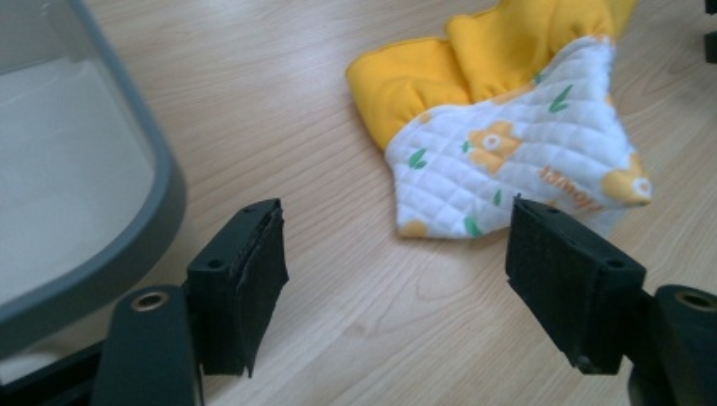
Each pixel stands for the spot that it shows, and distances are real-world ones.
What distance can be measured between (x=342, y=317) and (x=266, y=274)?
0.10 m

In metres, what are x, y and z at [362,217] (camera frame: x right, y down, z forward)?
(0.002, 0.008, 0.210)

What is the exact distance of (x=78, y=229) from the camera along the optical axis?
0.643ft

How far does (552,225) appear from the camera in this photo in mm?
85

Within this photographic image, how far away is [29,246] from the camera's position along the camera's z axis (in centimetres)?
18.8

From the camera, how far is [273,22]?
32.0cm

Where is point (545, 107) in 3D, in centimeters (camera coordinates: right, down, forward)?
(9.3, -4.8, 18.3)

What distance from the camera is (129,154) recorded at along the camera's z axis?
0.23 m

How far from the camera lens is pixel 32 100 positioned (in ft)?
0.81

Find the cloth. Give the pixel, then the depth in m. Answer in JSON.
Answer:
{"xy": [514, 137], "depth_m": 0.190}

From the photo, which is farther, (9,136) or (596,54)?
(9,136)

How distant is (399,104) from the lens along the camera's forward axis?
222 mm

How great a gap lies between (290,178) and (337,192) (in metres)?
0.03

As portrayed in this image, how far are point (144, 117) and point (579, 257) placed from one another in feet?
0.43

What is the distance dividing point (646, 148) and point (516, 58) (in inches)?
5.05

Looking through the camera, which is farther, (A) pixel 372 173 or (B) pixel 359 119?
(B) pixel 359 119

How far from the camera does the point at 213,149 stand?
0.23 meters

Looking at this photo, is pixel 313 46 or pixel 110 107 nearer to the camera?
pixel 110 107
